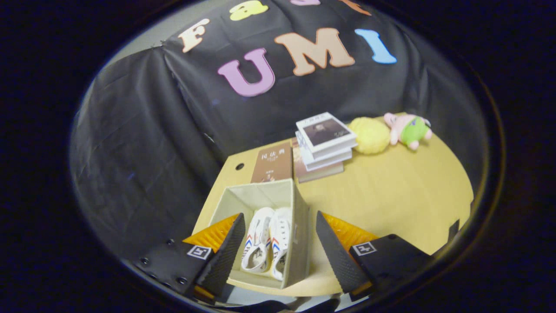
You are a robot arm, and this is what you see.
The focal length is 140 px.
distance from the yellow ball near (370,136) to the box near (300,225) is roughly 16 inches
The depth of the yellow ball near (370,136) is 16 inches.
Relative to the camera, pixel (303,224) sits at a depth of 12 inches.
